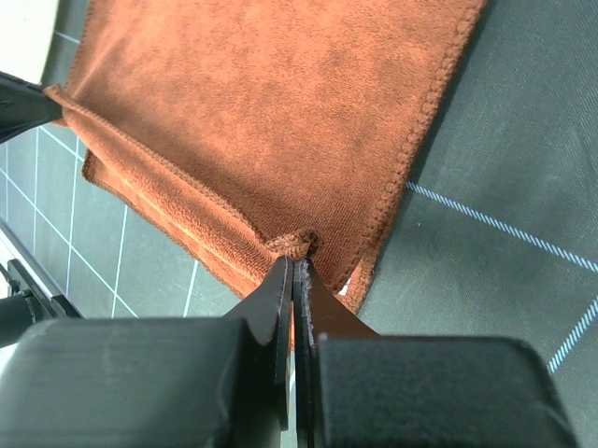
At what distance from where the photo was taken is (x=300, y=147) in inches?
7.67

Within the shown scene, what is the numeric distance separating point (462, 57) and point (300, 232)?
10.1 centimetres

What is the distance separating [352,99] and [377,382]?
16.6 centimetres

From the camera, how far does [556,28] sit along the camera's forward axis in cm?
13.3

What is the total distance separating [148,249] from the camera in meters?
0.318

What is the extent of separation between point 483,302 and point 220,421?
0.510 ft

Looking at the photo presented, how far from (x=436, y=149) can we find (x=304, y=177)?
6.7 cm

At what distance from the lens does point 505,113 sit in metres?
0.146

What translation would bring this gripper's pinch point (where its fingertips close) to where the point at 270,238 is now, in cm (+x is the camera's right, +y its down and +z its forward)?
(-1.2, -1.1, 3.2)

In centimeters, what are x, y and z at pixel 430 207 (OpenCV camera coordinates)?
(6.0, -0.7, 16.8)

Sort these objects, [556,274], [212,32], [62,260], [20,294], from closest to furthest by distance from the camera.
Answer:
[556,274] → [212,32] → [62,260] → [20,294]

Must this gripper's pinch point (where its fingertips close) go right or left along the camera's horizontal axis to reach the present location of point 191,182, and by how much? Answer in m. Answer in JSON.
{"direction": "left", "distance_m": 0.057}

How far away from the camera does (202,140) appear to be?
22.9cm

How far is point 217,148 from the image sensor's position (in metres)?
0.223

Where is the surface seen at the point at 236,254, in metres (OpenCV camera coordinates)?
(-0.030, 0.015, 0.174)

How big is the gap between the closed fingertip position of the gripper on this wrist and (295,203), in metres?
0.053

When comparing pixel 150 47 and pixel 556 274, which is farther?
pixel 150 47

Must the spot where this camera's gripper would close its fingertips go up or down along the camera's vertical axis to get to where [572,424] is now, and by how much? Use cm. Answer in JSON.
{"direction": "down", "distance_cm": 6.2}

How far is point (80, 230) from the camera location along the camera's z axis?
395mm

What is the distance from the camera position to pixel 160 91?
25.2 centimetres

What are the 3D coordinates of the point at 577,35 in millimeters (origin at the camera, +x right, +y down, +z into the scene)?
(99, -67, 129)

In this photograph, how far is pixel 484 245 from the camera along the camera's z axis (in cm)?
15.6

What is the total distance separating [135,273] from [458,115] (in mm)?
298

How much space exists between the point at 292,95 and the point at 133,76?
143mm

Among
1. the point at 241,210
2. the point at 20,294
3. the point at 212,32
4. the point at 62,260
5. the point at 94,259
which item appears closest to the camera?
the point at 241,210

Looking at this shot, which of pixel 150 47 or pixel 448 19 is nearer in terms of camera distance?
pixel 448 19

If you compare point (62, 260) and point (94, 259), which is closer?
point (94, 259)
